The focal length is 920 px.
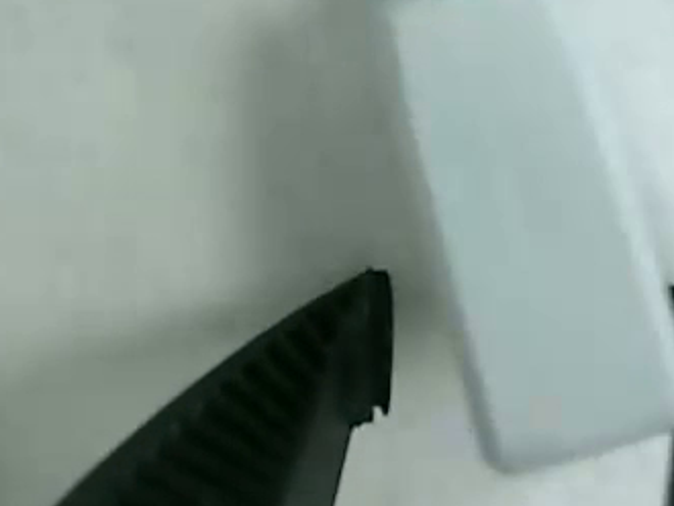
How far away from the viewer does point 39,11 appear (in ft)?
0.346

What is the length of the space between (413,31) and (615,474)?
6.1 cm

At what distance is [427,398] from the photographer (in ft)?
0.376

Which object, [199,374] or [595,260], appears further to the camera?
[199,374]

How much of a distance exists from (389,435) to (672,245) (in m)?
0.042

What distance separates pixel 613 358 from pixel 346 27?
0.154 feet

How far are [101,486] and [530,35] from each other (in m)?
0.062

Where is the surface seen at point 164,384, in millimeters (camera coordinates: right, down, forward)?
(-21, 16, 115)

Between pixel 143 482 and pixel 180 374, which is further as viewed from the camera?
pixel 180 374

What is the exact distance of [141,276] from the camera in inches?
4.43

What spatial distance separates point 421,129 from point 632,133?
0.030 m

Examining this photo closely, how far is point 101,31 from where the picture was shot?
0.106 metres

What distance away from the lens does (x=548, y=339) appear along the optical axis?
0.315ft

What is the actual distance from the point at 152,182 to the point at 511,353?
0.150 feet

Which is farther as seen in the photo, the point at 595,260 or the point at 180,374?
the point at 180,374

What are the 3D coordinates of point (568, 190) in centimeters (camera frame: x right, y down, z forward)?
(2.4, -0.6, 9.4)

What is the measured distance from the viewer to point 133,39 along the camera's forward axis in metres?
0.106

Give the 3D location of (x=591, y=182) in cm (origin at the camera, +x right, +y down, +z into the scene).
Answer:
(2.6, -0.7, 9.4)

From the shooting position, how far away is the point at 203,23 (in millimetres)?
105

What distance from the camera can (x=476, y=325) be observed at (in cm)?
9.7

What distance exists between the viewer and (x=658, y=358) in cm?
9.6
